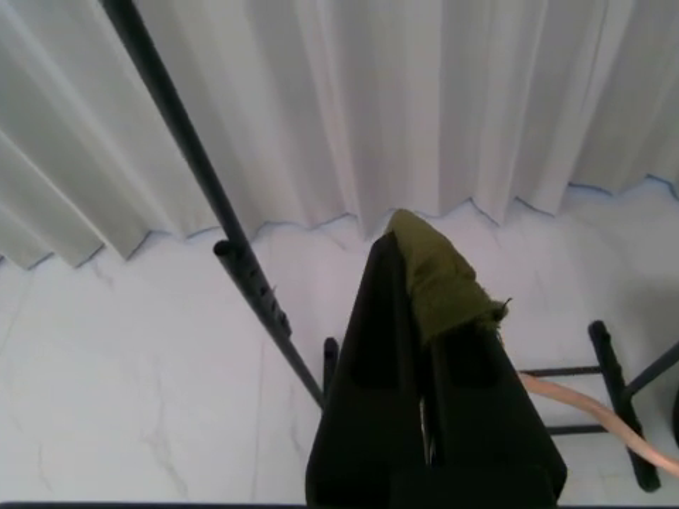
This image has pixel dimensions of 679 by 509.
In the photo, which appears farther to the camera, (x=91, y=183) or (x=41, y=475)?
(x=91, y=183)

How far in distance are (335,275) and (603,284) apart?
0.778 metres

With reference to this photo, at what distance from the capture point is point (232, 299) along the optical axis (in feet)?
4.580

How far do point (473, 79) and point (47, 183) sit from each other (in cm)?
113.5

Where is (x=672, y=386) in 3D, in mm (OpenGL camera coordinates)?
(830, -330, -1076)

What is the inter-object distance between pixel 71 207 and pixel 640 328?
65.33 inches

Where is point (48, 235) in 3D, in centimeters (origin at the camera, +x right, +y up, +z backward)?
(-87.8, 5.7, -143.3)

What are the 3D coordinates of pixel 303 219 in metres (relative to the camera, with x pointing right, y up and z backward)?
(-0.110, 0.110, -1.476)

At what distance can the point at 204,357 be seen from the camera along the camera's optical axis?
51.57 inches

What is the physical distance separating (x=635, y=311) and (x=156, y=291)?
1405mm

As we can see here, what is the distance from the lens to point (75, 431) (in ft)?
4.080

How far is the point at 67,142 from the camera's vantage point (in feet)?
4.034

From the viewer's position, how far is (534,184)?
135.2 cm

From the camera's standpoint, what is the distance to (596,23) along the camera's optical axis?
3.096ft

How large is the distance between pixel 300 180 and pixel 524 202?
0.722 meters

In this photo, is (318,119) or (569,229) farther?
(569,229)

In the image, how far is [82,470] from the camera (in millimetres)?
1184

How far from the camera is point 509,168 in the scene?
4.089 ft

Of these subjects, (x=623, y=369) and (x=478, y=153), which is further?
(x=478, y=153)

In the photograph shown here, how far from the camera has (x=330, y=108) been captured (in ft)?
3.707

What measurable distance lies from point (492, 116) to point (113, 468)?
4.318 ft
